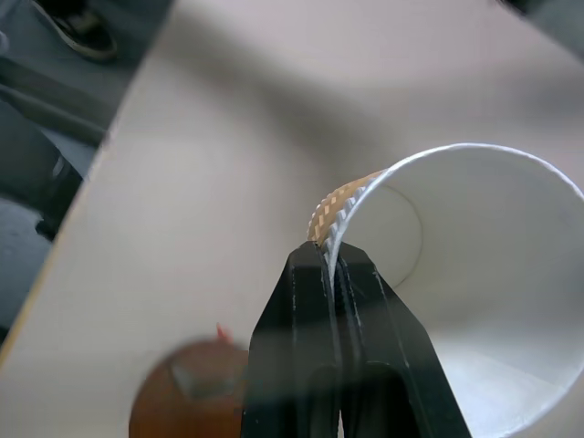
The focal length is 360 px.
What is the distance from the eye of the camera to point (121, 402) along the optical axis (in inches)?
9.52

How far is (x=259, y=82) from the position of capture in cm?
35.8

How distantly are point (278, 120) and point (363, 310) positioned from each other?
1.002 ft

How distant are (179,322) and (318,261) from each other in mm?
223

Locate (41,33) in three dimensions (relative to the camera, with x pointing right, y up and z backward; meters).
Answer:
(-0.679, 0.513, -0.983)

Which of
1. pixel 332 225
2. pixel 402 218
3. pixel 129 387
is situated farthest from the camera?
pixel 129 387

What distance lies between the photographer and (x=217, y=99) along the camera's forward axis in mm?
332

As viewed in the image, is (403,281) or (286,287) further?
(403,281)

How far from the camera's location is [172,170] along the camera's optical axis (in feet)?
0.980

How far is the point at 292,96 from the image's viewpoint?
0.366 meters

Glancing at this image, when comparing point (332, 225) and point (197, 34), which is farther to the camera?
point (197, 34)

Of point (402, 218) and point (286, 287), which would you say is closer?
point (286, 287)

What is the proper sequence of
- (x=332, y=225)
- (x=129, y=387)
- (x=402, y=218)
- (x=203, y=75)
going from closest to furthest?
(x=332, y=225) → (x=402, y=218) → (x=129, y=387) → (x=203, y=75)

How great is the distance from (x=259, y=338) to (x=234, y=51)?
0.352m

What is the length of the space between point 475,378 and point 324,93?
335mm

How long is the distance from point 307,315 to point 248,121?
0.296 m

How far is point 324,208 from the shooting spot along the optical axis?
10.1 cm

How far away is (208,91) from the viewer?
1.087 ft

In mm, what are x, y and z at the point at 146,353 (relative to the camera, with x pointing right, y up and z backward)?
(-101, -96, -256)

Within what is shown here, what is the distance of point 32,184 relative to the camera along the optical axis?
1.458ft

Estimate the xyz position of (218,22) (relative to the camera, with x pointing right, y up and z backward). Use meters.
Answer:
(-0.069, 0.197, -0.358)

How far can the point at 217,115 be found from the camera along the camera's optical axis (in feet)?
1.073
